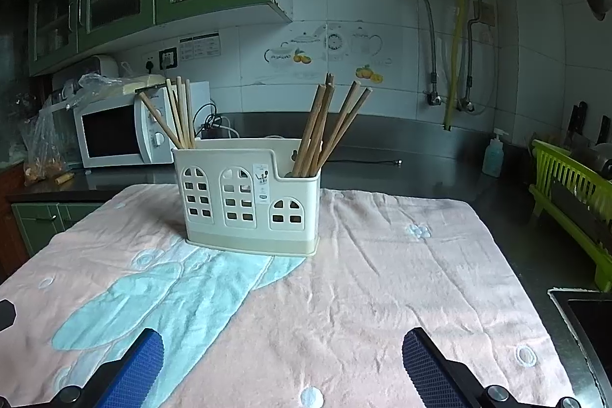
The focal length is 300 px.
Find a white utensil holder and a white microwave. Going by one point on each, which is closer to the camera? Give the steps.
White utensil holder: at (241, 204), depth: about 38.0 cm
White microwave: at (115, 130), depth: about 84.3 cm
Comparison: 38.0 < 84.3
Closer to the camera: white utensil holder
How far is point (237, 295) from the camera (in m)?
0.338
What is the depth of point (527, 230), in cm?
48.8
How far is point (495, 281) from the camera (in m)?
0.329
